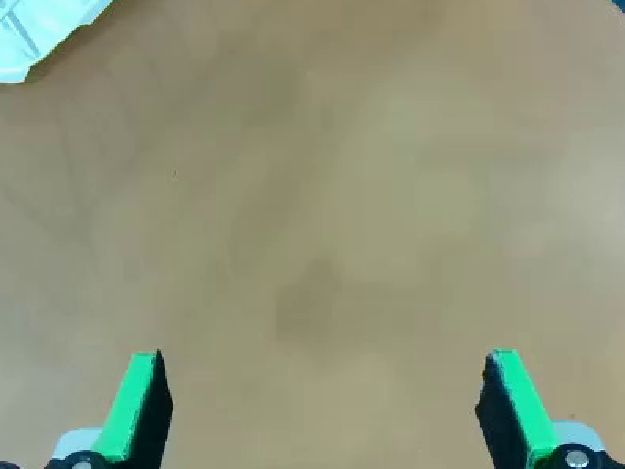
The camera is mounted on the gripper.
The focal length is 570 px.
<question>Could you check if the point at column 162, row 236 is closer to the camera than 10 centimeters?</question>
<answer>no</answer>
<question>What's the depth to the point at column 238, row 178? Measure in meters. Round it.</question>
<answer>about 0.31 meters</answer>
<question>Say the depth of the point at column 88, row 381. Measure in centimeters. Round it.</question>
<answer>about 29 centimeters</answer>
